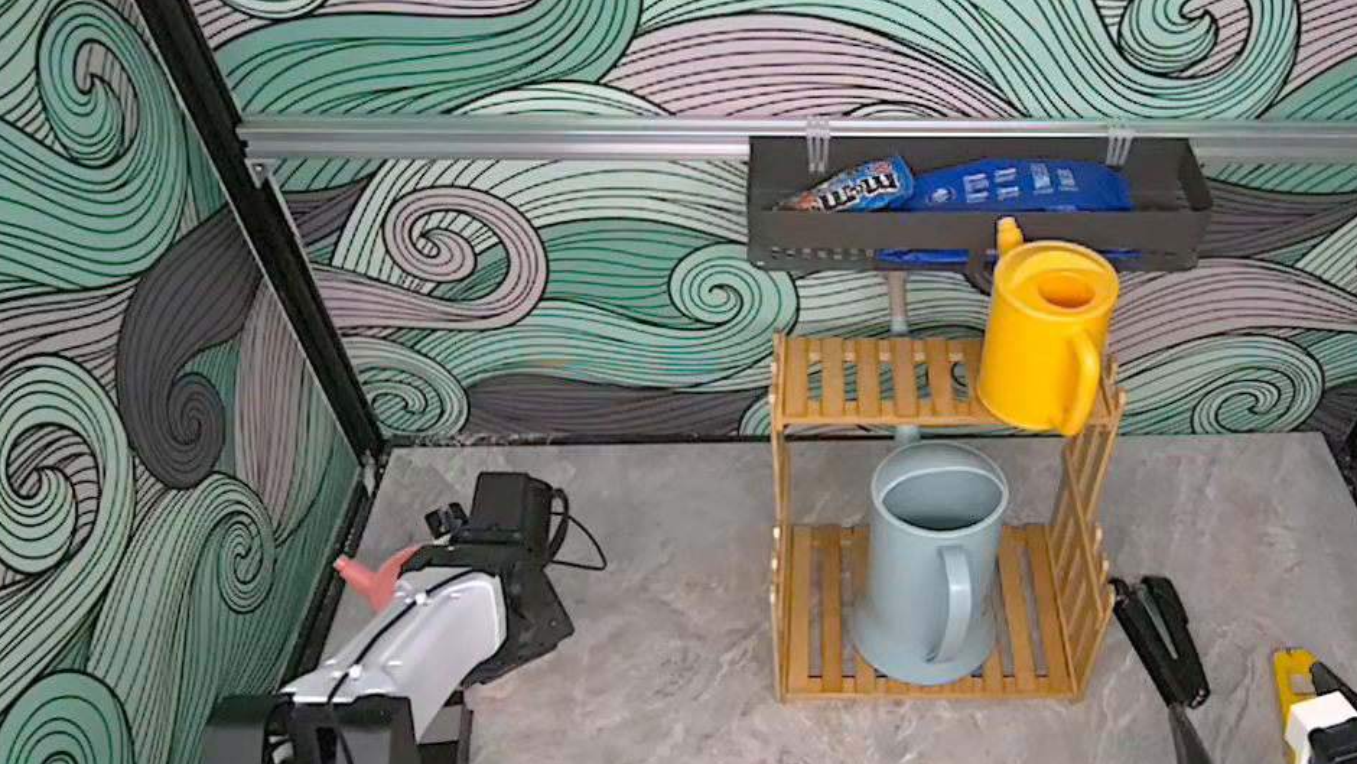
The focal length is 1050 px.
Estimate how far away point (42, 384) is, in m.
0.761
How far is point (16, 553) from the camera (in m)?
0.732
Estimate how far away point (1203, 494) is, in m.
1.191
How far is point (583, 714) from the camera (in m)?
1.006
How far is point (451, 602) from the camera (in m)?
0.642
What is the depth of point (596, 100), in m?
0.956
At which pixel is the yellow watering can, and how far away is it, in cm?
(1038, 369), 79.2 cm
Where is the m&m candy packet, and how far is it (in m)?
(885, 187), 0.931 m
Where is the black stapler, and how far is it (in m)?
(1155, 620), 1.054 m
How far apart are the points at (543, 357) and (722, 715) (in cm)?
47.2
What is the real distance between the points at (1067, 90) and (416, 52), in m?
0.584
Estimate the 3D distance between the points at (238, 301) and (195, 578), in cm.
27.7
